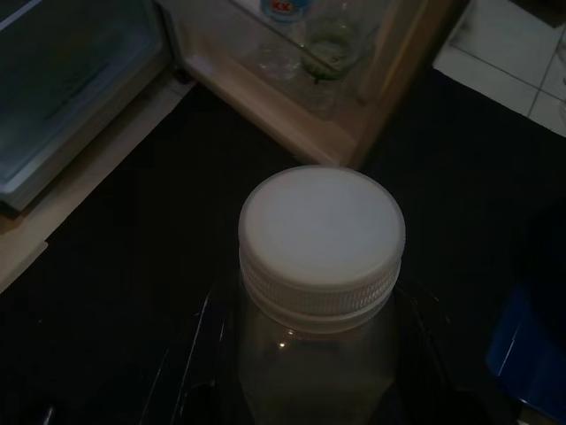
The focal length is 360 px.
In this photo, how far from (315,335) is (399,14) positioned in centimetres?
23.4

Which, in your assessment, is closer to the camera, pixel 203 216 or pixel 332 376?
pixel 332 376

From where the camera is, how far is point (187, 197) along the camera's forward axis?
1.420 feet

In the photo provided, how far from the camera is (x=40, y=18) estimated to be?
0.332 m

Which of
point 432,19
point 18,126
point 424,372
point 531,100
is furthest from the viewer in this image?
point 531,100

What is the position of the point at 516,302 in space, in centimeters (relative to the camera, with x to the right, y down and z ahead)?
(27.0, 10.9, 41.3)

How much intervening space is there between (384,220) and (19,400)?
430 mm

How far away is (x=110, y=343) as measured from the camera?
373 millimetres

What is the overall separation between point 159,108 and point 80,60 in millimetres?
104

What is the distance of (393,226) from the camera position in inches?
3.01

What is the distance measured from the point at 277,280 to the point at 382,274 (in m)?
0.021

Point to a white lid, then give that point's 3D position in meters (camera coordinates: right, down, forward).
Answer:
(319, 226), at (0.008, 0.004, 0.076)

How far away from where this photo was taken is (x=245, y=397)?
0.259 feet

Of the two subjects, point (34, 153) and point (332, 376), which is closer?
point (332, 376)

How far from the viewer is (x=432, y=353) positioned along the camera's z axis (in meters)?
0.069

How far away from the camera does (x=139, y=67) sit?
45.5cm

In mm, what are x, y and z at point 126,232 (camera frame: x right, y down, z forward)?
(-181, 28, 414)

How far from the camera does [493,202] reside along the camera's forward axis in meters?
0.470
